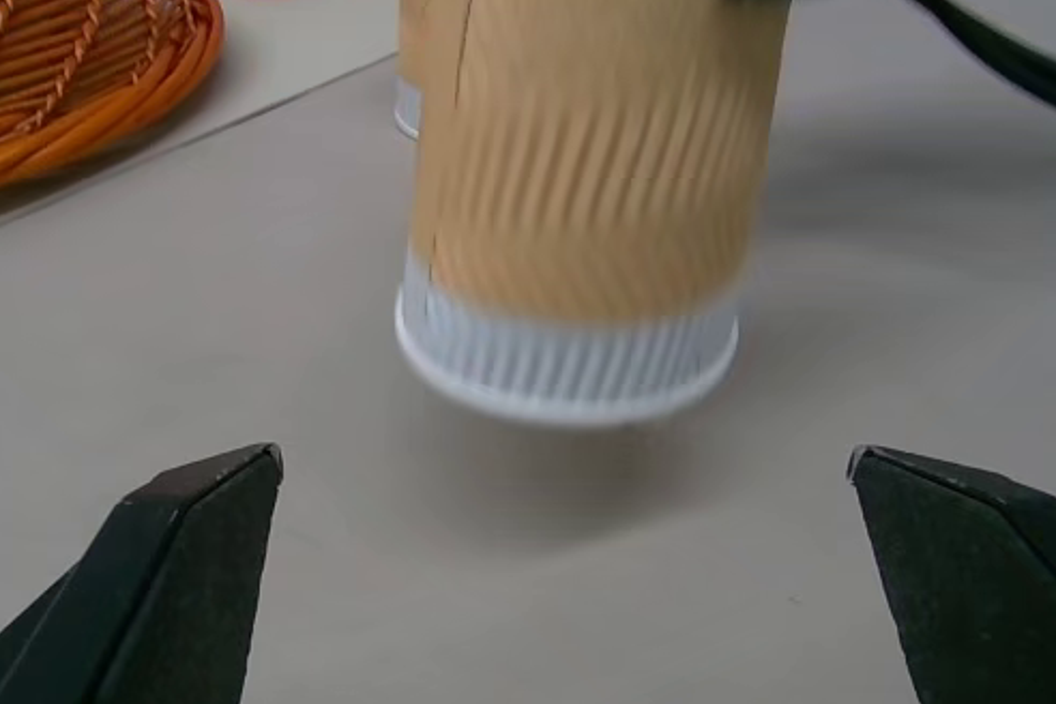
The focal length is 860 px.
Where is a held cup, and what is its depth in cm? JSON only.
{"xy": [580, 185], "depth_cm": 14.6}
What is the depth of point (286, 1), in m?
0.468
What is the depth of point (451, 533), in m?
0.192
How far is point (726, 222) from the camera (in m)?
0.159
